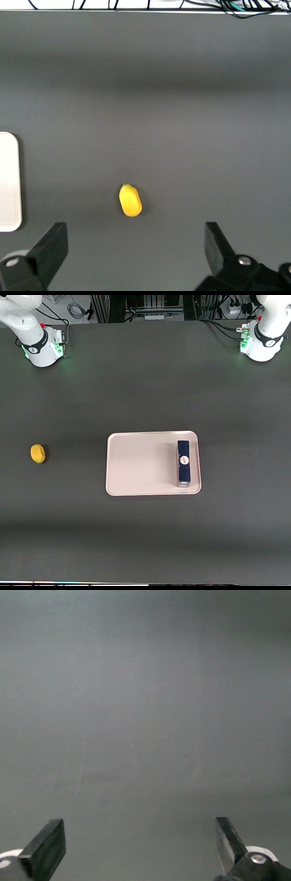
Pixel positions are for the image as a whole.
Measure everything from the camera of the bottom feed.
Quick one: depth of the surface at (177, 655), in meters? Roughly is fine. -> Close to 0.52m.
which is nearer, the surface at (28, 850) or the surface at (177, 740) -> I'd say the surface at (28, 850).
Please tell me the depth of the surface at (108, 785) as seen from the camera. Use meters. Roughly is fine. -> Close to 0.54m.
